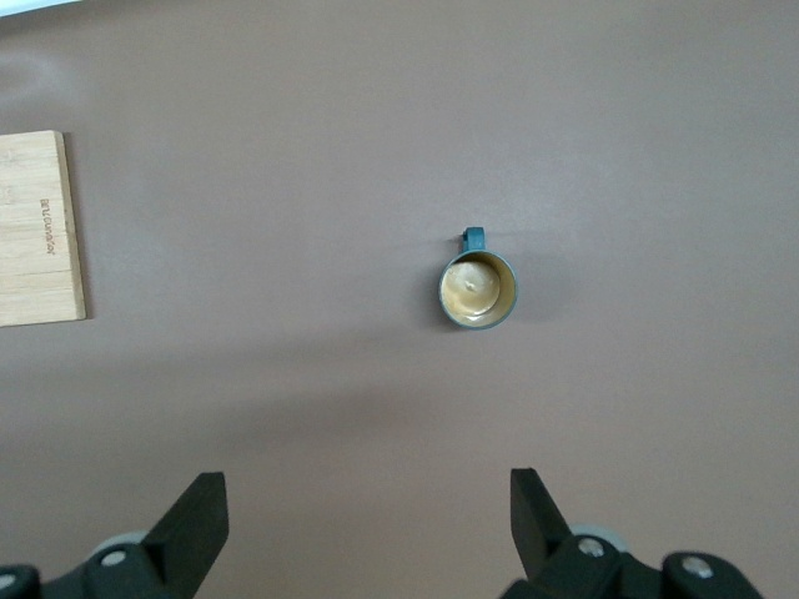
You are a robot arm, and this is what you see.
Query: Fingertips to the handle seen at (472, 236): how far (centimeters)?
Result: 40.4cm
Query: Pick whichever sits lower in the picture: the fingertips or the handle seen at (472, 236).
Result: the fingertips
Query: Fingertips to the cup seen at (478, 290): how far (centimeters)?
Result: 44.2cm
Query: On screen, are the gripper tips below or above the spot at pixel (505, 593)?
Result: above
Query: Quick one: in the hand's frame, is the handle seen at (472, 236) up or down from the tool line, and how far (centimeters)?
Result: up: 8.8cm
